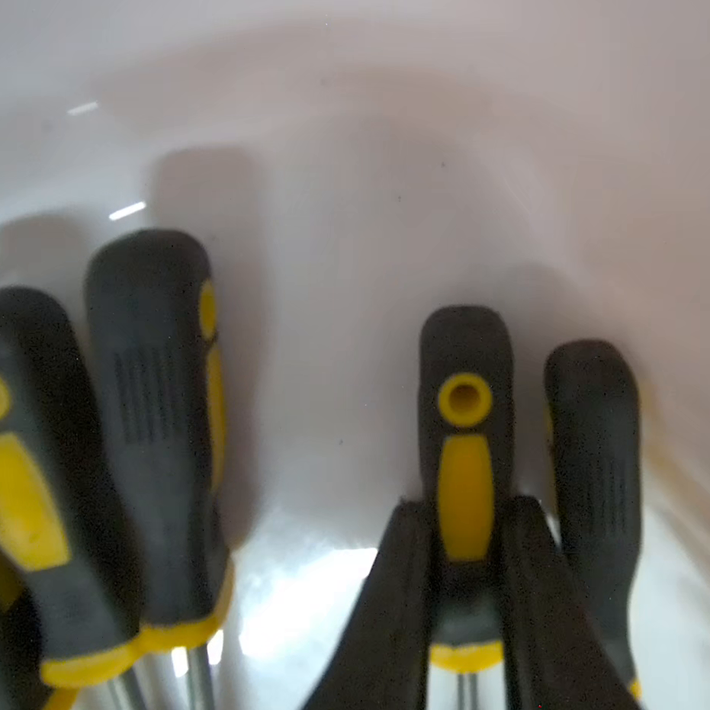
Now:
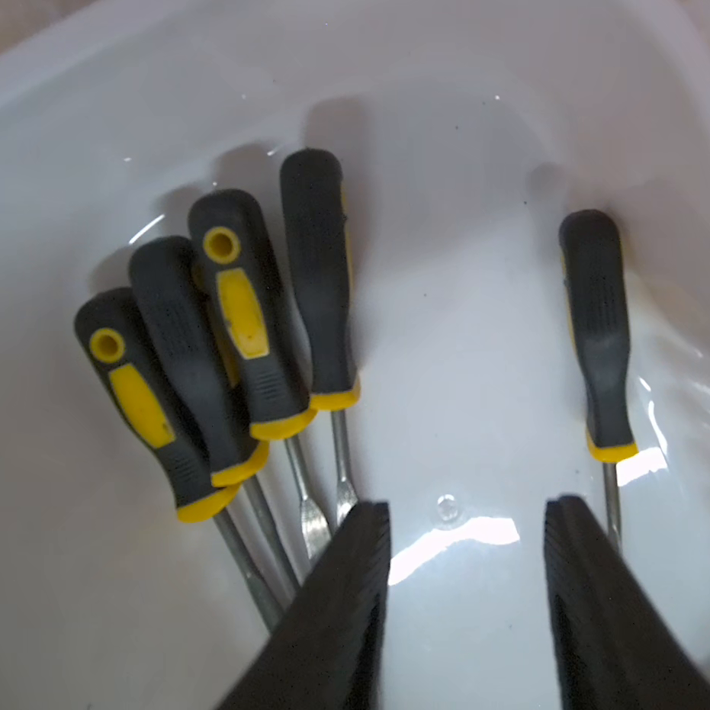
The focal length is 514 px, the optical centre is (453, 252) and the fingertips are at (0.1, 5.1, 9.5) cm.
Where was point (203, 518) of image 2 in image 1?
out of view
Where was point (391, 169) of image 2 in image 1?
[296, 254]
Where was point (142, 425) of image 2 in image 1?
out of view
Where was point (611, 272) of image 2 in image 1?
[622, 447]
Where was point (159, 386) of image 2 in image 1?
out of view
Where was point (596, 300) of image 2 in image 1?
[598, 487]
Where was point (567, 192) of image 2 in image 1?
[563, 307]
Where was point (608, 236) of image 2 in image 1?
[625, 395]
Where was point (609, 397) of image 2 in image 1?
[609, 617]
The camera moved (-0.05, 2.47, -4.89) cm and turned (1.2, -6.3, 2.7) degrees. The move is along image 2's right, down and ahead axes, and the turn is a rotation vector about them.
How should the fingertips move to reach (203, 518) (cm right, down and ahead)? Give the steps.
In image 1: out of view, so can't triangulate
Depth ≈ 13.9 cm
Right of the camera ≈ -6.8 cm
Down from the camera ≈ 6.7 cm
From the fingertips = (right, down, depth) - fingertips = (-6.8, 6.7, 13.9) - (0.1, 5.1, 9.5) = (-6.9, 1.6, 4.4) cm
Is that point where the fingertips would close? no
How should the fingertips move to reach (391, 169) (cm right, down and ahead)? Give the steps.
In image 1: (296, 254)
Lens distortion: small
Corrected for the turn = (296, 254) rotated by (-1.2, 6.3, -2.7) degrees = (356, 270)
Parallax in y = 270 - 169 = 101 px
Pixels from centre = 270 - 252 = 18 px
Depth = (focal length · move down - pixels from centre · move ahead) / parallax = (514 · 2.47 - 18 · (-4.89)) / 101 = (1269.58 - (-88.02)) / 101 = 1357.6 / 101 = 13.4 cm
Right of the camera ≈ -1.6 cm
Down from the camera ≈ -2.0 cm
From the fingertips = (right, down, depth) - fingertips = (-1.6, -2.0, 13.4) - (0.1, 5.1, 9.5) = (-1.7, -7.1, 3.9) cm
Is that point where the fingertips would close? no
